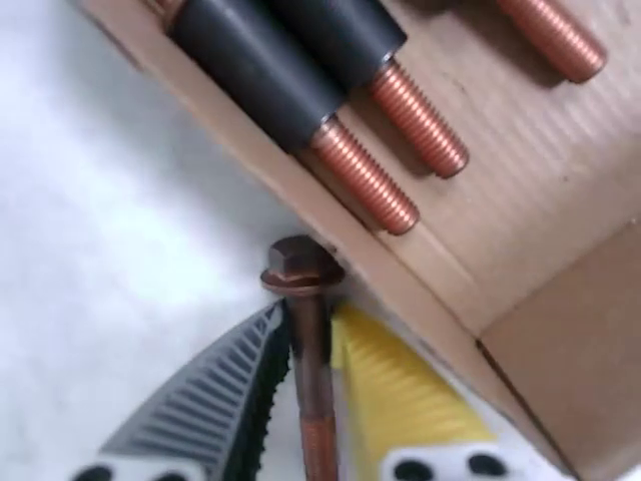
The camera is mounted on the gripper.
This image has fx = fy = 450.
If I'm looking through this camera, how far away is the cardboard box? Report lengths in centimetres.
13.1

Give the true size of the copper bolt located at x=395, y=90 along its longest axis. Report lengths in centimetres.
3.2

